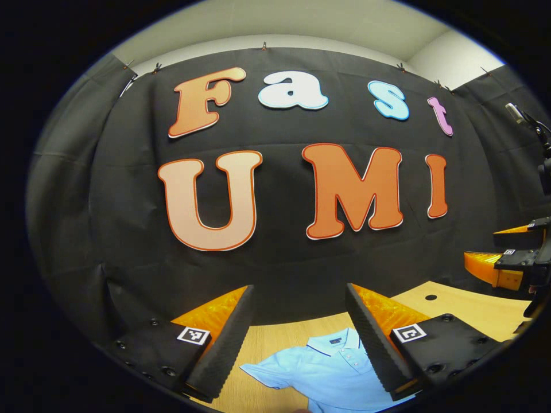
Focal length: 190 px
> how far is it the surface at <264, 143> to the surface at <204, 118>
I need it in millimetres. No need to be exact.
246 mm
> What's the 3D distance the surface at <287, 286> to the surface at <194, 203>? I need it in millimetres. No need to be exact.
426 mm
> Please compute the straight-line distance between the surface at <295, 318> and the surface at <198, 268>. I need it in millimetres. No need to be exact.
407 mm
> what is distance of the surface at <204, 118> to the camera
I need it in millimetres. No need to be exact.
525 mm
